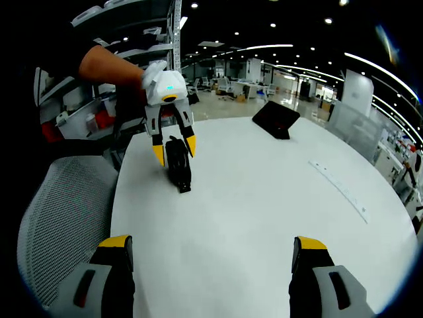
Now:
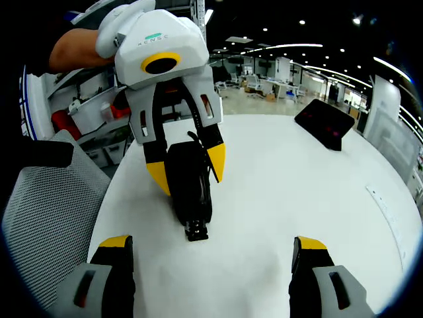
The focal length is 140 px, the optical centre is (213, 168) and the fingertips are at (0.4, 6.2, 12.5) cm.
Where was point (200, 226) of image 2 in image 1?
[186, 183]
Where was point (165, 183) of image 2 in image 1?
[163, 159]
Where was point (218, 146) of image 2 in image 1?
[192, 136]
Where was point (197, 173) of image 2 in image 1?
[183, 153]
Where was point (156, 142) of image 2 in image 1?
[159, 135]
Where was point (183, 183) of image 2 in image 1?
[175, 158]
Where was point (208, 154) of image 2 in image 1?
[187, 141]
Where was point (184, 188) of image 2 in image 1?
[176, 160]
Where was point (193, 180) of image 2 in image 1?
[181, 156]
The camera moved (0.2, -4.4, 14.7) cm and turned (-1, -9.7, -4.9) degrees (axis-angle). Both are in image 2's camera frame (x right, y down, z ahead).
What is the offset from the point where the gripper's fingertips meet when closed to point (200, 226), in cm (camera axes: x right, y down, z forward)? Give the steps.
In image 1: (186, 183)
Lens distortion: too large to triangulate
Depth by eye ≈ 15.7 cm
Right of the camera ≈ -1.5 cm
Down from the camera ≈ 6.8 cm
From the fingertips = (right, down, depth) - fingertips = (-1.5, 6.8, 15.7) - (0.4, 6.2, 12.5) = (-1.9, 0.6, 3.2) cm
Is that point where the fingertips would close? no
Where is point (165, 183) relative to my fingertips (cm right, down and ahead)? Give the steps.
In image 1: (163, 159)
Lens distortion: too large to triangulate
Depth by eye ≈ 15.5 cm
Right of the camera ≈ -5.5 cm
Down from the camera ≈ 1.7 cm
From the fingertips = (right, down, depth) - fingertips = (-5.5, 1.7, 15.5) - (0.4, 6.2, 12.5) = (-5.9, -4.5, 3.0) cm
Is that point where the fingertips would close? no
